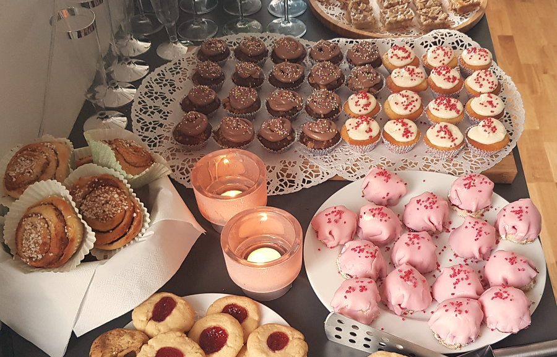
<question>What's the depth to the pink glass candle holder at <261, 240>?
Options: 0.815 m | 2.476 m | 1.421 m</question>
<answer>0.815 m</answer>
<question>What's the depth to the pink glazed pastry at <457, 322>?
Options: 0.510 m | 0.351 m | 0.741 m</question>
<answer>0.741 m</answer>
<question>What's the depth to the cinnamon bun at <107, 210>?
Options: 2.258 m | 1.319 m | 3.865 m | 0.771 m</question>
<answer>0.771 m</answer>
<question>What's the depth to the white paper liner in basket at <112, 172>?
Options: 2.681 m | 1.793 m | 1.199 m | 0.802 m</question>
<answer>0.802 m</answer>
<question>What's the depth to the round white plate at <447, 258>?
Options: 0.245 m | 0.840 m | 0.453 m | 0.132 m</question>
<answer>0.840 m</answer>
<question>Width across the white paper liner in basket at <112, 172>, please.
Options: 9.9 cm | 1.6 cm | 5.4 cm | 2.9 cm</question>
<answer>9.9 cm</answer>
